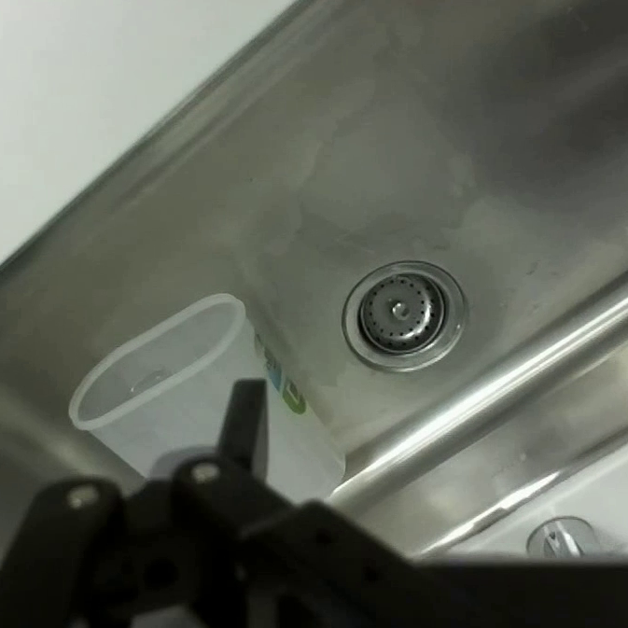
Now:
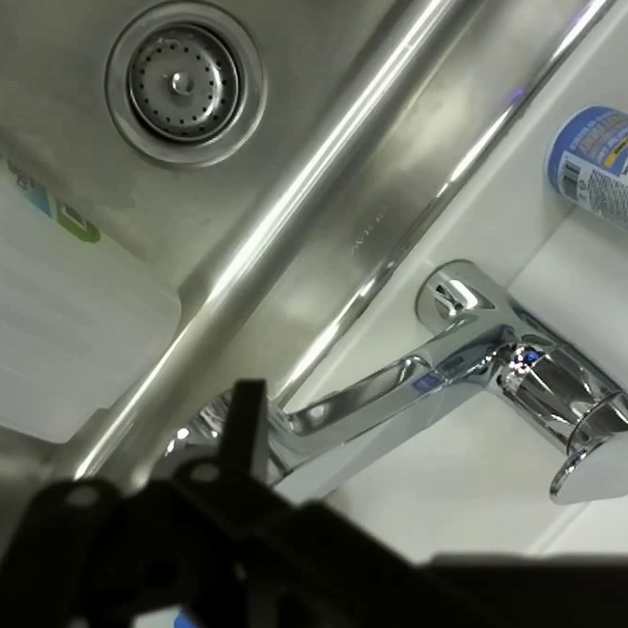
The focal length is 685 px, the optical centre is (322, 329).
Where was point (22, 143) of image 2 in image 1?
[276, 324]
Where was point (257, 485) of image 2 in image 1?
on the gripper
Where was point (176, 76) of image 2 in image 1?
[398, 304]
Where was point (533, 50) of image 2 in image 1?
out of view
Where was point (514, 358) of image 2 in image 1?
hidden
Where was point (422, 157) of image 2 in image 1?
[571, 419]
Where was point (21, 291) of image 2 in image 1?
hidden
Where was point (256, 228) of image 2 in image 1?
[422, 426]
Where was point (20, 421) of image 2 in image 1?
hidden
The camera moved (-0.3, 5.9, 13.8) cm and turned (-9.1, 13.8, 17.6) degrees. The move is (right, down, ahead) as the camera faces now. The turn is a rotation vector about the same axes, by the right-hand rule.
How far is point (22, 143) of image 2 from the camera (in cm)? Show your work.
Same point in image 1: (276, 324)
Lens distortion: small
Corrected for the turn = (276, 324) rotated by (9.1, -13.8, -17.6) degrees = (88, 254)
Parallax in y = 254 - 143 = 111 px
Pixels from centre = 254 - 329 = -75 px
Depth = (focal length · move down - pixels from centre · move ahead) / parallax = (685 · 5.9 - (-75) · 13.8) / 111 = (4041.5 - (-1035)) / 111 = 5076.5 / 111 = 45.7 cm
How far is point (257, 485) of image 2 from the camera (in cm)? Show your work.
Same point in image 1: it moves with the camera, so can't triangulate
Estimated depth ≈ 11.1 cm
